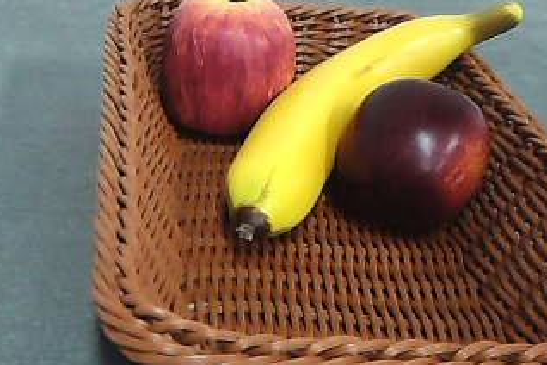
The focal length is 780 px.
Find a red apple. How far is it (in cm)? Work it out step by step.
Location: (227, 64)
Endpoints: (166, 54), (294, 71)
Size in the image = sqrt((294 - 166)**2 + (71 - 54)**2) = 129 px
Actual size ~ 6.6 cm
Distance from the camera = focal length * actual size / size in the image = 780 * 6.6 / 129 = 39.9 cm
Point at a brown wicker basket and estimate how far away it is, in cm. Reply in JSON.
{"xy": [511, 322], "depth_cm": 30.9}
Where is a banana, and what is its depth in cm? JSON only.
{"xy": [277, 173], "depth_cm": 32.5}
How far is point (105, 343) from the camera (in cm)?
29.4
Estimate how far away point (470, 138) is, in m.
0.33
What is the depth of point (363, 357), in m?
0.21
